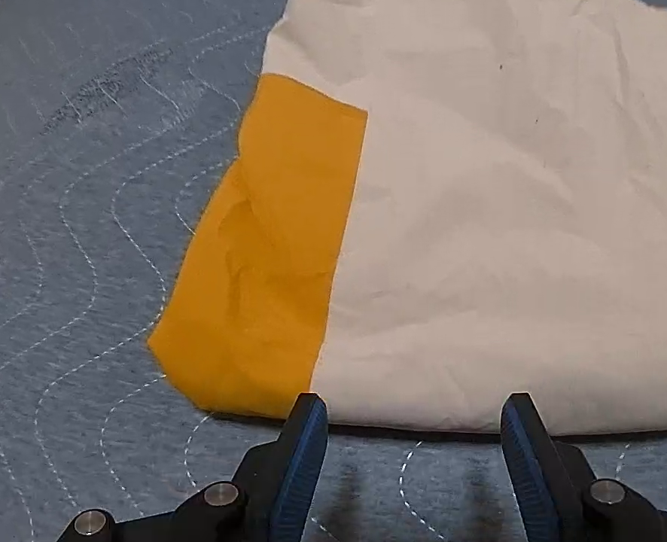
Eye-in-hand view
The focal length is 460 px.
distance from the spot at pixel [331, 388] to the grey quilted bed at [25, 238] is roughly 26 cm
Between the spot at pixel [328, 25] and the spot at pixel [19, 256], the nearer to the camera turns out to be the spot at pixel [19, 256].
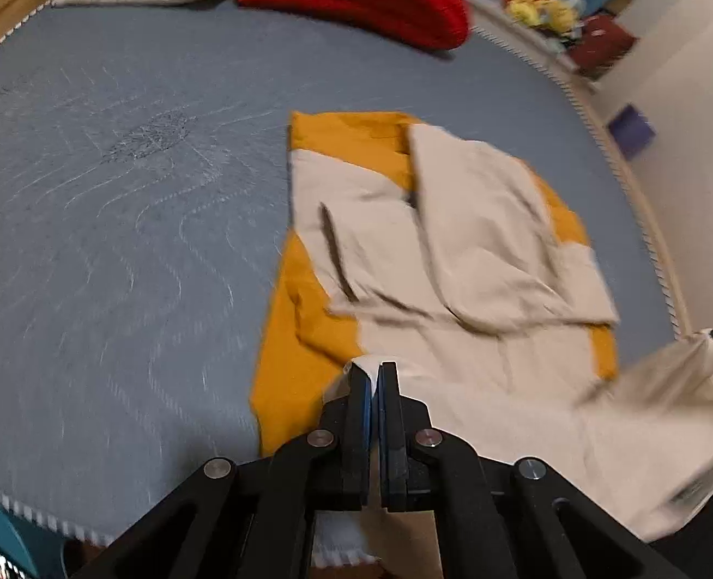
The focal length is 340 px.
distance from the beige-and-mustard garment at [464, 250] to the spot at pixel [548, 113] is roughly 88 cm
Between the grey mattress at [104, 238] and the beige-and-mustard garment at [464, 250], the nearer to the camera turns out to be the grey mattress.
